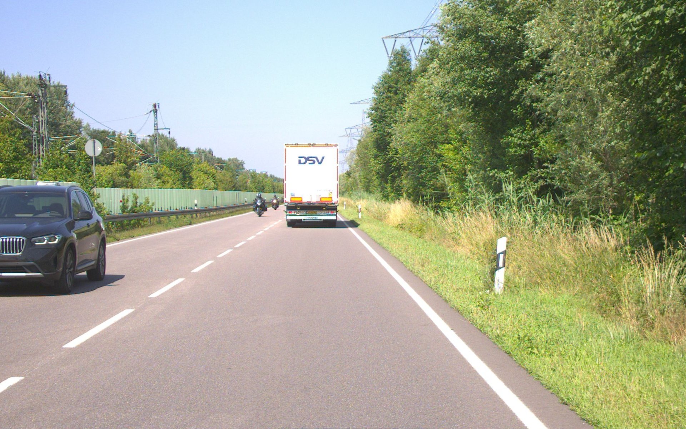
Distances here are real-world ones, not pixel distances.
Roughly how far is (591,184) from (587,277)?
1103 centimetres

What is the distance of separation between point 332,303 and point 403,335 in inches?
150

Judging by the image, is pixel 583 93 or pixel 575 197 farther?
pixel 575 197

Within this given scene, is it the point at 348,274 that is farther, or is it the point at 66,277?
the point at 348,274

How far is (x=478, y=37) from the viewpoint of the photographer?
3601 cm

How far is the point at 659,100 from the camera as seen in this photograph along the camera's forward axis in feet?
67.5

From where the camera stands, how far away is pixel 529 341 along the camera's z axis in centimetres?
1199

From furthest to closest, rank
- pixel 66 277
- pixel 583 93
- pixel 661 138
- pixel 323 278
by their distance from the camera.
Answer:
1. pixel 583 93
2. pixel 323 278
3. pixel 661 138
4. pixel 66 277

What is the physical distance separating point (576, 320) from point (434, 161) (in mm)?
51196

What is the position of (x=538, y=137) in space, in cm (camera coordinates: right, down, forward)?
(553, -202, 3419)

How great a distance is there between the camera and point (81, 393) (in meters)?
9.32

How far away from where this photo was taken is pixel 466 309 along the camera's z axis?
16.1m

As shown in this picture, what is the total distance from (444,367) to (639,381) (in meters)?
2.24

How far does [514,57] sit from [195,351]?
24819 mm

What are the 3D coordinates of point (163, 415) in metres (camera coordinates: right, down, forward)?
(-1.21, 1.40, 8.39)

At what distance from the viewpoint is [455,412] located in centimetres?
857

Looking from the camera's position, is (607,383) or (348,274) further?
(348,274)

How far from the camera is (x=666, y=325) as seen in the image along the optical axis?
13.2m

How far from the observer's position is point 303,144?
56.3 metres

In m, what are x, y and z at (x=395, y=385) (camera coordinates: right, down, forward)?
(0.44, 1.41, 9.91)

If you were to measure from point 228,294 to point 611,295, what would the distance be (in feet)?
19.1

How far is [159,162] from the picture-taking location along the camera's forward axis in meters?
78.8

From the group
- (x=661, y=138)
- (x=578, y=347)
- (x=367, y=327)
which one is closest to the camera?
(x=578, y=347)
